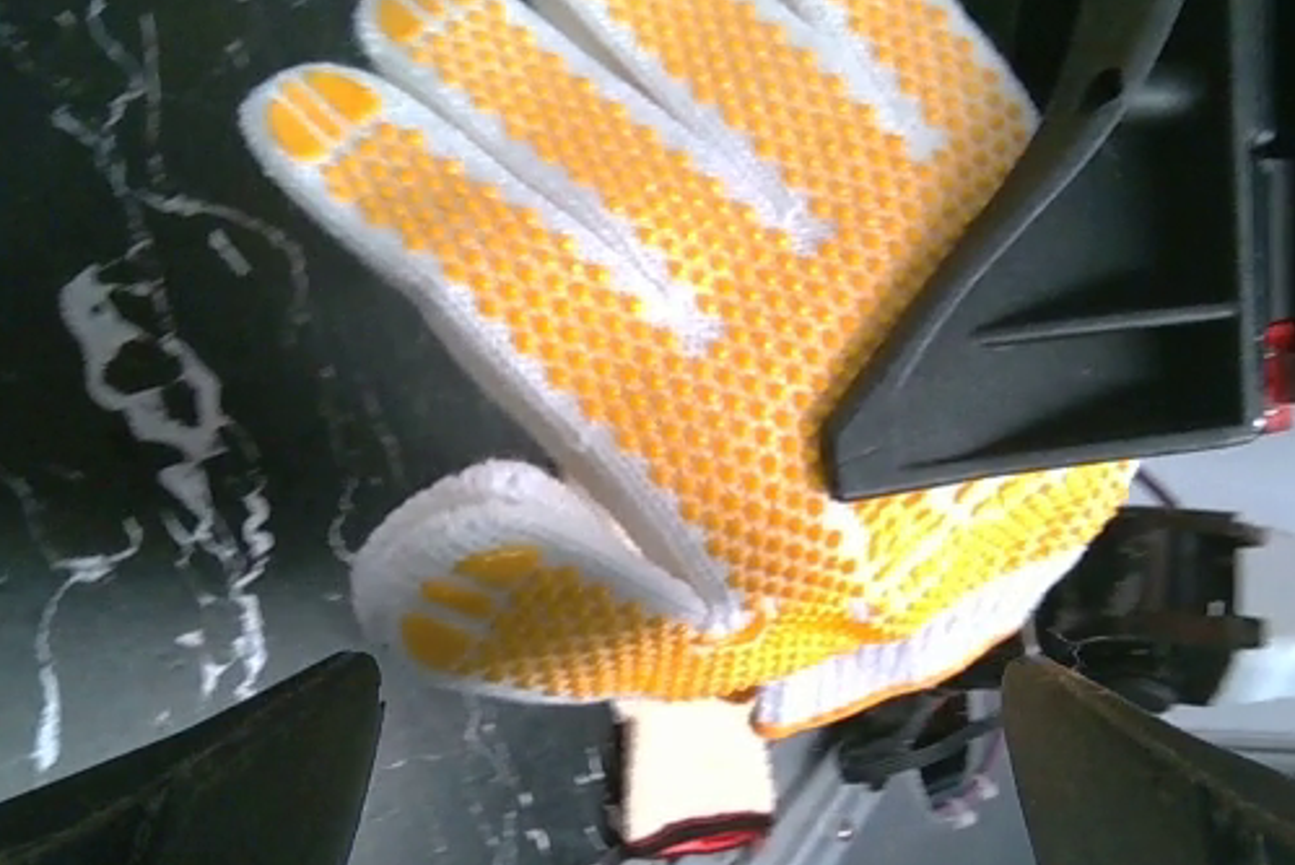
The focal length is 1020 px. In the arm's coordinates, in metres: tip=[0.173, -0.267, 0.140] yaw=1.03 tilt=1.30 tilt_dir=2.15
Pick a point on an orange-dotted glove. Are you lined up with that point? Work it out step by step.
Orange-dotted glove: at (657, 196)
Spot straight below the gripper: (598, 679)
Offset right in the picture ~ -0.005 m (measured parallel to the ground, though from here the point appears right of the landing spot)
Offset up in the picture ~ 0.075 m
Picture right, in the arm's axes = (cos(yaw), sin(yaw)) = (cos(1.03), sin(1.03)) = (0.515, 0.857)
Picture up, in the arm's axes = (-sin(yaw), cos(yaw)) = (-0.857, 0.515)
Move = offset right * picture right + offset up * picture up = -0.005 * (0.515, 0.857) + 0.075 * (-0.857, 0.515) = (-0.067, 0.034) m
Goal = tip + move = (0.173, -0.267) + (-0.067, 0.034) = (0.106, -0.233) m
Length of the move = sqrt((-0.067)**2 + 0.034**2) = 0.075 m
Lined up (within 0.02 m)? 0.075 >= 0.02, so no
